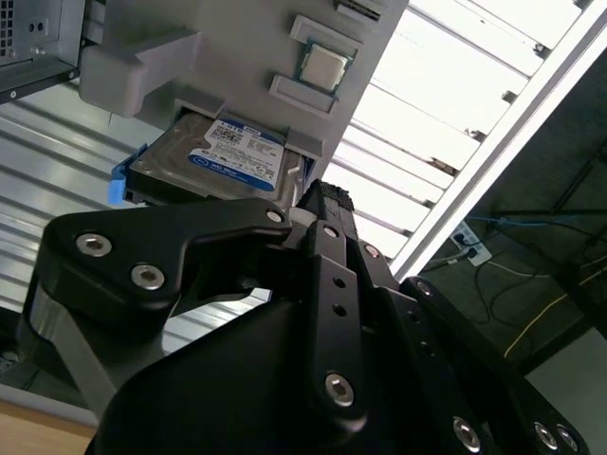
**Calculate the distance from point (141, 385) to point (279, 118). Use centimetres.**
approx 30.3 centimetres

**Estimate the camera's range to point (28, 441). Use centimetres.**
Approximately 98.0 centimetres.

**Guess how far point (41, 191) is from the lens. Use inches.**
Maybe 15.6 inches.

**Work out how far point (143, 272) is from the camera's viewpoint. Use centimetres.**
7.2 centimetres.

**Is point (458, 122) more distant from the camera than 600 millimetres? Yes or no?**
No

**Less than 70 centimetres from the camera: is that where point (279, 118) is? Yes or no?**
Yes

